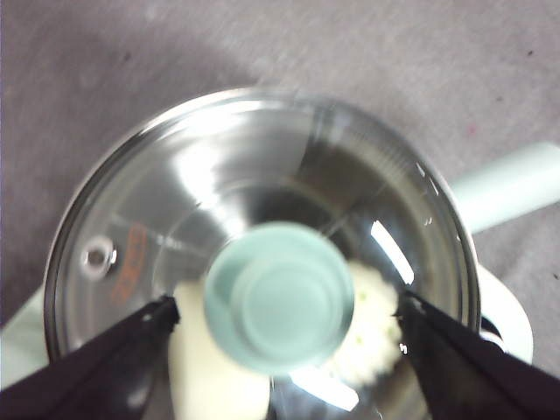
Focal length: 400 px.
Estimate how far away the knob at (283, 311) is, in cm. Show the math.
Real size ≈ 4.2 cm
Opposite edges: (255, 227), (302, 368)
Apparent size = √((302 - 255)² + (368 - 227)²) = 149 px
Depth = focal length × real size / apparent size = 400 × 4.2 / 149 = 11.3 cm
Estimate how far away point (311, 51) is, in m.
0.313
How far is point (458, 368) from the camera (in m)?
0.087
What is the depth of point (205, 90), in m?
0.300
